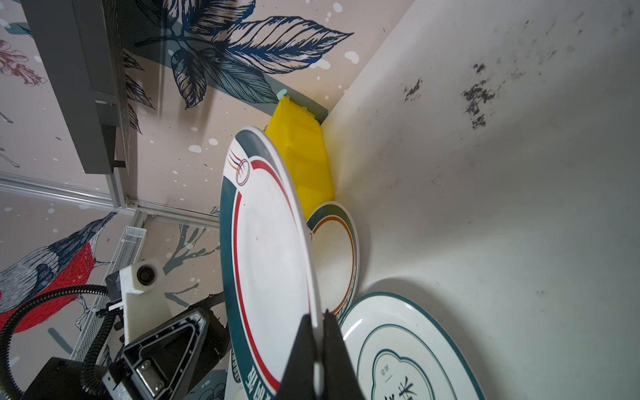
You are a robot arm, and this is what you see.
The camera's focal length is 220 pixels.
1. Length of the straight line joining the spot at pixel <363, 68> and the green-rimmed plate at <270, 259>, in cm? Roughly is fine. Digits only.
40
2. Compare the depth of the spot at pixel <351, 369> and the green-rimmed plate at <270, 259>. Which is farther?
green-rimmed plate at <270, 259>
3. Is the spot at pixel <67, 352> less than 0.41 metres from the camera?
No.
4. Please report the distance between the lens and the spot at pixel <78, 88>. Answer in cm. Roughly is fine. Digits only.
27
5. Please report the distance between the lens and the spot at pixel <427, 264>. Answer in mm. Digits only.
222
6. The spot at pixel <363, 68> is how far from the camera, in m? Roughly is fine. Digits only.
0.43
